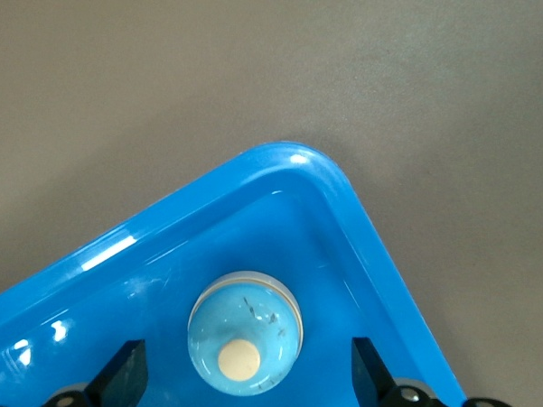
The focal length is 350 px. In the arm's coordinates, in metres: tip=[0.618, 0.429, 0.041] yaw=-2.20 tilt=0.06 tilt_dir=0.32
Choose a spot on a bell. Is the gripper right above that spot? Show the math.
Bell: at (246, 335)
Spot straight below the gripper: (248, 345)
Gap right in the picture ≈ -0.002 m
Gap up in the picture ≈ 0.003 m
Picture right, in the arm's axes = (cos(yaw), sin(yaw)) = (cos(-2.20), sin(-2.20)) = (-0.589, -0.808)
Picture up, in the arm's axes = (-sin(yaw), cos(yaw)) = (0.808, -0.589)
Move = gap right × picture right + gap up × picture up = -0.002 × (-0.589, -0.808) + 0.003 × (0.808, -0.589) = (0.004, 0.000) m
Target = tip + move = (0.618, 0.429) + (0.004, 0.000) = (0.622, 0.429) m
Distance to move = √(0.004² + 0.000²) = 0.004 m
Lined up (within 0.02 m)? 0.004 < 0.02, so yes
